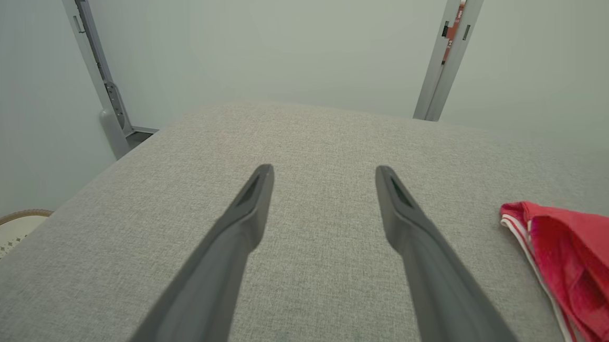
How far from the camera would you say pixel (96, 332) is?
16.7 centimetres
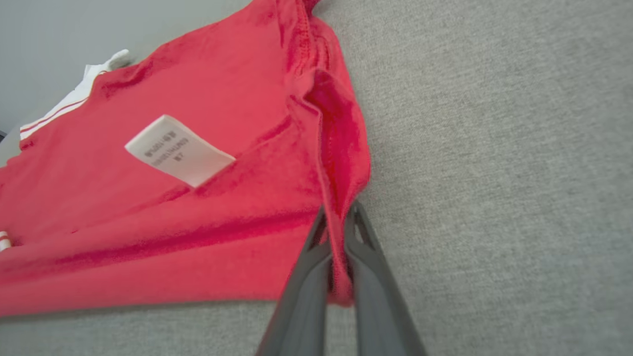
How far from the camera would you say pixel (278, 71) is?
19.1 centimetres
